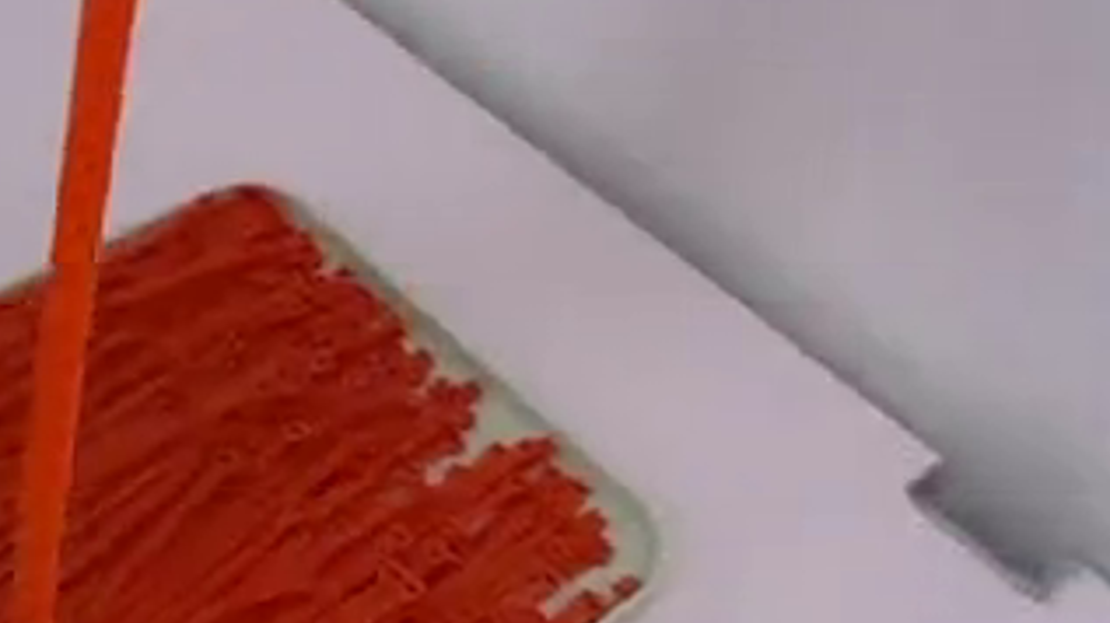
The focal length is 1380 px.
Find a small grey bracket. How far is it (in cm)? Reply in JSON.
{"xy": [989, 523], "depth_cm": 54.9}
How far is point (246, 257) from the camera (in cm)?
58.0
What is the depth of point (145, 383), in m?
0.530
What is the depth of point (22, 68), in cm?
66.3
